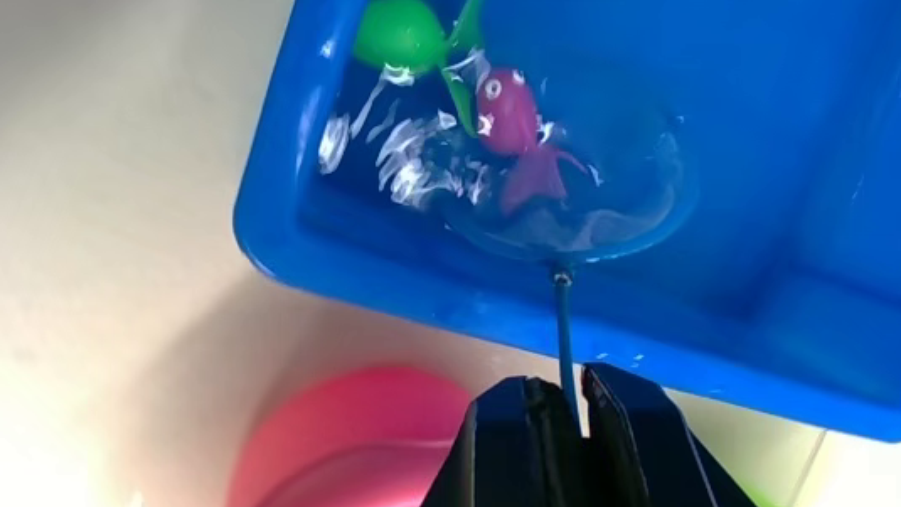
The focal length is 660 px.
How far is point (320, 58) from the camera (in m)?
0.110
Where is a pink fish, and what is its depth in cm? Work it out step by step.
Position in the image: (516, 120)
Opposite edges: (505, 69), (546, 196)
Size in the image = sqrt((546 - 505)^2 + (196 - 69)^2) = 133 px
Real size: about 3.8 cm
Depth = focal length * real size / size in the image = 660 * 3.8 / 133 = 18.9 cm
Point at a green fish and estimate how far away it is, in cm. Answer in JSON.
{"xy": [403, 29], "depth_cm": 16.5}
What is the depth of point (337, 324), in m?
0.214
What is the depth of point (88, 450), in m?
0.205
